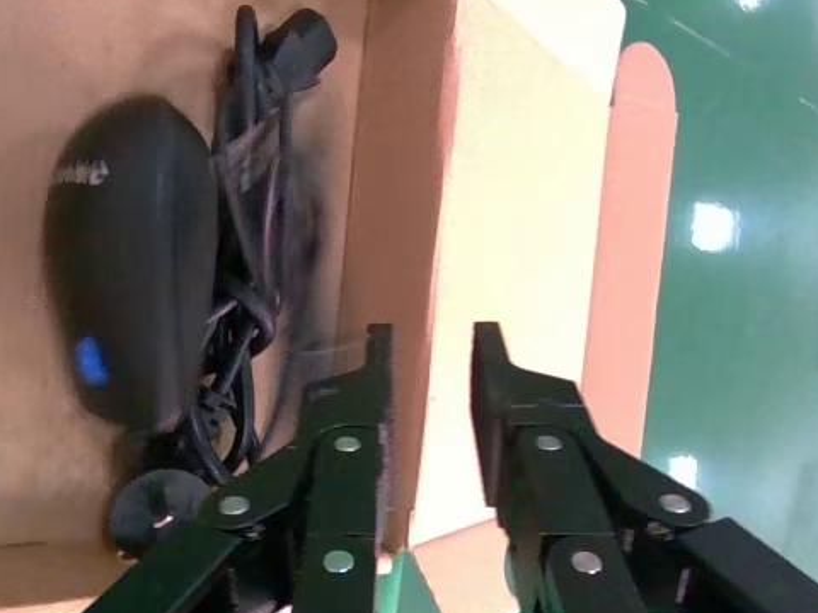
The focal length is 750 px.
How wide should I open the fingers to get around the black mouse?
=> approximately 1.9in
how long the black mouse in real life
=> approximately 3.8in
How far apart, point to point, are the black mouse at 130,225 and the box at 34,22?
=> approximately 3.4in
